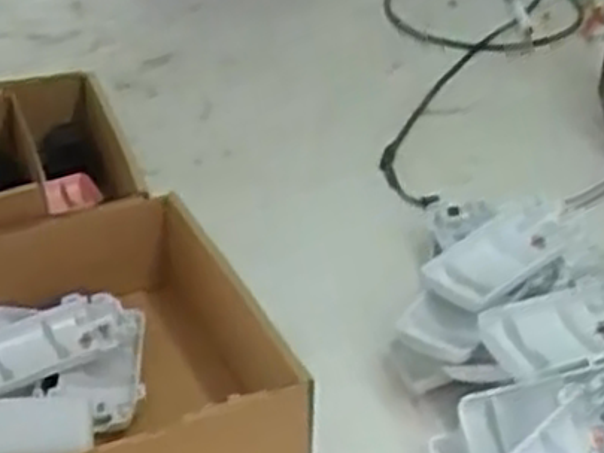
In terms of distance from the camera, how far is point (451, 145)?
810 mm

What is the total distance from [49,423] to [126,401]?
0.159 ft

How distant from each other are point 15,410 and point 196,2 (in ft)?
1.798

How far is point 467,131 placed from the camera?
0.826 meters

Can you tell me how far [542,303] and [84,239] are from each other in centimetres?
25.9

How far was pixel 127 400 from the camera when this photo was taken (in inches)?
22.66

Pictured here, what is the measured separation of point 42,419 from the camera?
0.548 meters

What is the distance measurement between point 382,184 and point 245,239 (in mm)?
115

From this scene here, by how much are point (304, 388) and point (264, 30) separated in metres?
0.516

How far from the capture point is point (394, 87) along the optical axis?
879 millimetres

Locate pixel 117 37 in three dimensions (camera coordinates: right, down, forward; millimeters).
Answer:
(-163, -167, 952)

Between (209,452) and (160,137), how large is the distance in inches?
15.28

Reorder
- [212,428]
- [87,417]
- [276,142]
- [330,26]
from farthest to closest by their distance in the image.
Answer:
[330,26] > [276,142] > [87,417] > [212,428]

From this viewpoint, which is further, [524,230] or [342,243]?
[342,243]

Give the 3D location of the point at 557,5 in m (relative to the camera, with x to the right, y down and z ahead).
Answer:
(0.218, -0.190, 0.981)

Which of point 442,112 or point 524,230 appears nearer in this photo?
point 524,230

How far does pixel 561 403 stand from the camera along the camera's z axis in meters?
0.516

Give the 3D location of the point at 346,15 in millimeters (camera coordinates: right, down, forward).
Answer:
(38, -186, 979)

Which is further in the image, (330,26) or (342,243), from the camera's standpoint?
(330,26)

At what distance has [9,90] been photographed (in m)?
0.753

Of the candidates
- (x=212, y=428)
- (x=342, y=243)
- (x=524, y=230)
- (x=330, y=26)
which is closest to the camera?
(x=212, y=428)

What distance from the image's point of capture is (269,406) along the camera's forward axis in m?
0.498

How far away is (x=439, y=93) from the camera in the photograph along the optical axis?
0.864 m
